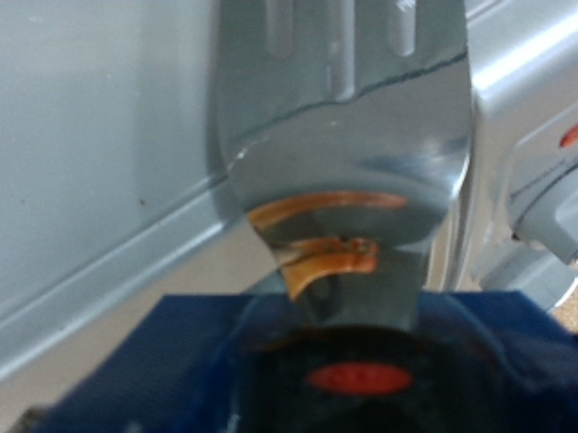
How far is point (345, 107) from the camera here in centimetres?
10.1

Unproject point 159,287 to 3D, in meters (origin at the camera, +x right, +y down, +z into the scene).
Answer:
(-0.027, 0.014, 0.108)

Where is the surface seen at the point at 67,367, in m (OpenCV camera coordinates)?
(-0.044, 0.029, 0.107)

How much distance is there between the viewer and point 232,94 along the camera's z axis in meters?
0.103

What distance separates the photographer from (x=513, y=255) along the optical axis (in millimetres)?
208

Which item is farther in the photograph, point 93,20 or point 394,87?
point 93,20

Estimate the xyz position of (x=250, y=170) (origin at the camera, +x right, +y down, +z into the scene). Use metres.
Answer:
(-0.009, -0.008, 0.102)

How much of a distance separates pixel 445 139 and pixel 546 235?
88 mm

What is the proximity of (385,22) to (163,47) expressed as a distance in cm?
4.8

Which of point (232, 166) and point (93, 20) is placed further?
point (93, 20)

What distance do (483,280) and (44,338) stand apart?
158 mm

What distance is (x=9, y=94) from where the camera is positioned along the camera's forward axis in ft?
0.383

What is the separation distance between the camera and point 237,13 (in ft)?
0.342

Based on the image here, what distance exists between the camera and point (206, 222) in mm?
109

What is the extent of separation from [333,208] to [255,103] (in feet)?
0.080

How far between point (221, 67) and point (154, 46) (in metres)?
0.024

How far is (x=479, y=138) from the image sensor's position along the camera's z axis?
5.07 inches

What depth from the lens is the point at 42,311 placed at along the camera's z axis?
0.102 metres

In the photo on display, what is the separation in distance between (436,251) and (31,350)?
11.3 centimetres

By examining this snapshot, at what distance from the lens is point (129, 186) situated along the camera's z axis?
0.109 m
